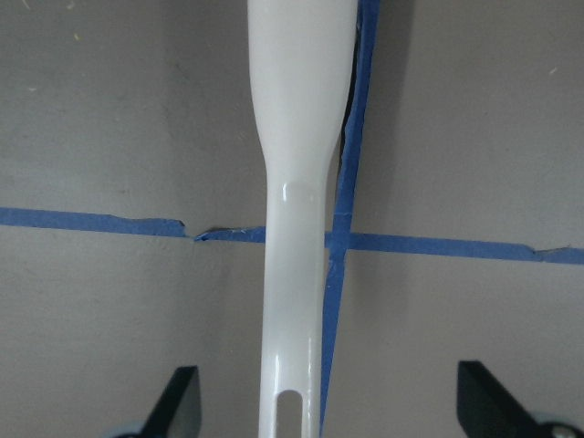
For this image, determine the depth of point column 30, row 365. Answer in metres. about 0.255 metres
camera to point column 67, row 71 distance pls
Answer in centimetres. about 19.9 centimetres
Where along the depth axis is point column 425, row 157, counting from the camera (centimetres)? about 21.5 centimetres
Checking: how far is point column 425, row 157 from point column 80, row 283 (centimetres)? about 19.9 centimetres
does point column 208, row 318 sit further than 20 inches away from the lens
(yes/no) no
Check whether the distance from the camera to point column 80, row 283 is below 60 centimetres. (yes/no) yes
